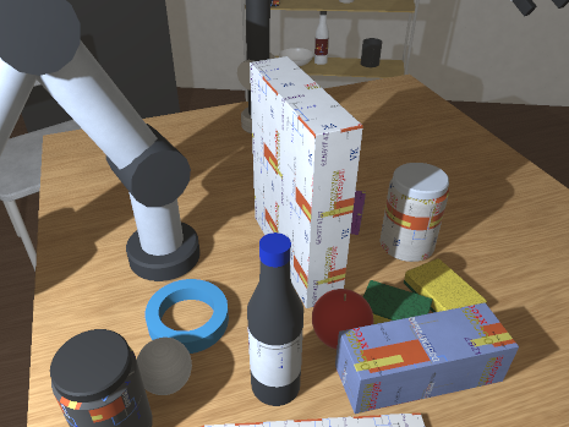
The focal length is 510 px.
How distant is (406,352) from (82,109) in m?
0.46

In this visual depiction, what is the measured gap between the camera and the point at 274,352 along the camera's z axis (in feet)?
1.75

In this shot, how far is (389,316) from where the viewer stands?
26.62 inches

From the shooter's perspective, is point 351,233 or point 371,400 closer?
point 371,400

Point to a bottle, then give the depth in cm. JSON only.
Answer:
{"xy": [275, 326], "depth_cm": 51.0}

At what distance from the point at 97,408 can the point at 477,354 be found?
16.05 inches

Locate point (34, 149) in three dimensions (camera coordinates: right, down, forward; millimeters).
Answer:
(-987, -252, 1930)

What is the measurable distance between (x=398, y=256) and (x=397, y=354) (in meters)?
0.23

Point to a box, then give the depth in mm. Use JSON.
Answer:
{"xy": [304, 173], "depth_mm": 601}

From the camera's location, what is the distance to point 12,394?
1603 millimetres

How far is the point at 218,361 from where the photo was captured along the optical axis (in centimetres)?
64.4

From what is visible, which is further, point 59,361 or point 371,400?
point 371,400

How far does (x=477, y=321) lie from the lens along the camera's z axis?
61.7 cm

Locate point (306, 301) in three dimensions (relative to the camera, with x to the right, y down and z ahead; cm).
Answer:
(3.0, 12.2, 70.7)

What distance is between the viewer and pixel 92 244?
0.82m

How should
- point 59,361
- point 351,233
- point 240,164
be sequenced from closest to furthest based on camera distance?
point 59,361
point 351,233
point 240,164

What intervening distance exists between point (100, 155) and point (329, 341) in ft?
2.15

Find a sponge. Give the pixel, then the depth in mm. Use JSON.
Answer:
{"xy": [394, 302], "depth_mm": 694}

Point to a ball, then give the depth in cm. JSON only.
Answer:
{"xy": [164, 366], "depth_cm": 56.7}

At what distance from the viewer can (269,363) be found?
54.7 cm

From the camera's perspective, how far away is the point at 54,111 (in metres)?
2.66
